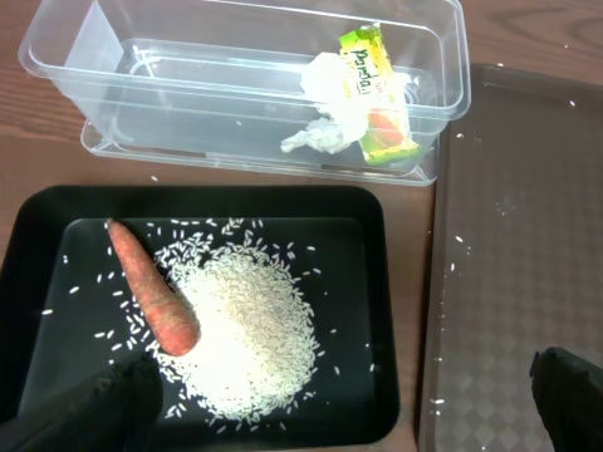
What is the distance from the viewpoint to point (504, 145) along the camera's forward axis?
1.277 ft

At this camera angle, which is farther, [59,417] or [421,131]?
[421,131]

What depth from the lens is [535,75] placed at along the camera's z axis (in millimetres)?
413

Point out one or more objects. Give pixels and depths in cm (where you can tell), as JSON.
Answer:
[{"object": "clear bin", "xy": [128, 75]}, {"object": "black bin", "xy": [378, 289], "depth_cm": 32.2}, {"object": "wrapper", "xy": [372, 93]}]

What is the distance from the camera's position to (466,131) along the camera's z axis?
39.6 cm

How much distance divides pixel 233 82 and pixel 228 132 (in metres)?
0.101

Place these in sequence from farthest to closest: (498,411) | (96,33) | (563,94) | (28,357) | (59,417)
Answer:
(563,94), (96,33), (28,357), (498,411), (59,417)

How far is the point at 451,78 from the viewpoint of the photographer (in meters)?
0.310

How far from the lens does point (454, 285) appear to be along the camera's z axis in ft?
1.088

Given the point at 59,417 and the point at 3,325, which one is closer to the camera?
the point at 59,417

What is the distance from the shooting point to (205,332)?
31.7cm

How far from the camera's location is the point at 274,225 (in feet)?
1.168

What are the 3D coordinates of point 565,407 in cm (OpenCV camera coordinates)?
(5.4, 3.7, 7.7)

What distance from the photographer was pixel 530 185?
1.216 feet

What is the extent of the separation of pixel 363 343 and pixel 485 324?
0.102 meters

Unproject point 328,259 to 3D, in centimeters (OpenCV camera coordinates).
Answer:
(2.4, 2.8, 34.3)

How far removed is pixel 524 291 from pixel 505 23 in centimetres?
33.2

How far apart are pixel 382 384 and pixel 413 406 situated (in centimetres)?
2.9
